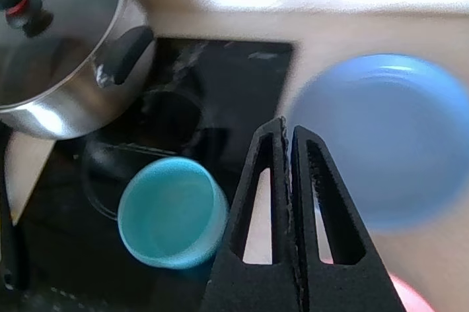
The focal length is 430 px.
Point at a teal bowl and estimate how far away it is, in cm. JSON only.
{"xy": [172, 211], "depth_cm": 48.7}
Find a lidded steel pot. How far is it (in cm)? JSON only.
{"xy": [43, 49], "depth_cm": 50.9}
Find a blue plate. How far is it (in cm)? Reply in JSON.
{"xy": [399, 136], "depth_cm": 45.8}
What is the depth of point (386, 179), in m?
0.441
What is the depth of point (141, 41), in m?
0.487
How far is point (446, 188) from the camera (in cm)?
40.8
